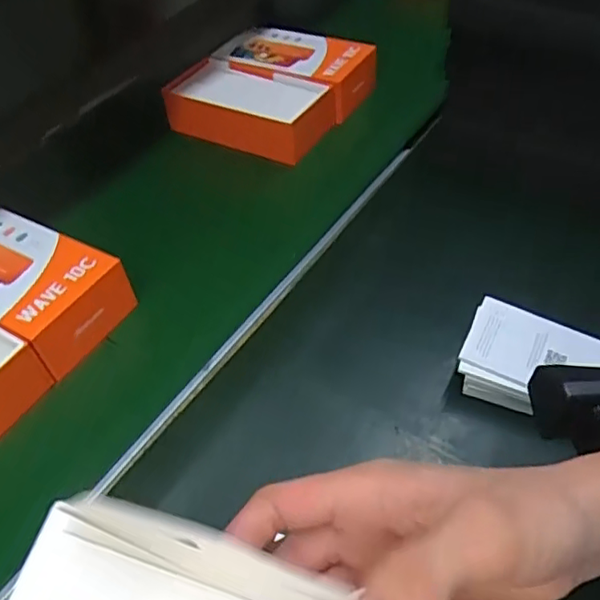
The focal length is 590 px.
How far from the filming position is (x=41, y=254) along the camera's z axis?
512 mm

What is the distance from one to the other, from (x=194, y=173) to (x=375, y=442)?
0.489 metres

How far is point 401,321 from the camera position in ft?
1.743

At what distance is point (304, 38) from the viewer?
78.5cm

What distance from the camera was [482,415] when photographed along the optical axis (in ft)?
1.507

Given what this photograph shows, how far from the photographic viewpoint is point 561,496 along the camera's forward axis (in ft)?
0.728

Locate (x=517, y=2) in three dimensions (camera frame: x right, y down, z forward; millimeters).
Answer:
(175, -239, 477)

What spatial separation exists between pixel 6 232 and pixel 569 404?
485mm

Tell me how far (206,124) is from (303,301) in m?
0.287

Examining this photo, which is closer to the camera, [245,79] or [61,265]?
[61,265]

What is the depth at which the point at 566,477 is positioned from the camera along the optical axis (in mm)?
238

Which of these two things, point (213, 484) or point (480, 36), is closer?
point (213, 484)

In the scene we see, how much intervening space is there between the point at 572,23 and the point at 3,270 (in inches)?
19.58

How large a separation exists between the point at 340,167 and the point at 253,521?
0.548 meters

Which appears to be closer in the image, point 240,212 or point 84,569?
point 84,569

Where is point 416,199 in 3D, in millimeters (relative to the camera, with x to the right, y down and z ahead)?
(118, -102, 602)

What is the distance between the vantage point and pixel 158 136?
778mm

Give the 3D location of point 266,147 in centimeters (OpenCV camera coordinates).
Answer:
(-3.8, -17.6, 68.4)

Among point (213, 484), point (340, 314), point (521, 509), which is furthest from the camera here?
point (340, 314)

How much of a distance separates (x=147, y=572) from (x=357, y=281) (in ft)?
1.269

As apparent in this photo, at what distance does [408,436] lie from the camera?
442mm

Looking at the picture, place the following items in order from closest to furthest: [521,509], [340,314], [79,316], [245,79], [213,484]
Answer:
[521,509] → [213,484] → [79,316] → [340,314] → [245,79]

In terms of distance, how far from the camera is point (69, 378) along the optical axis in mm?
509
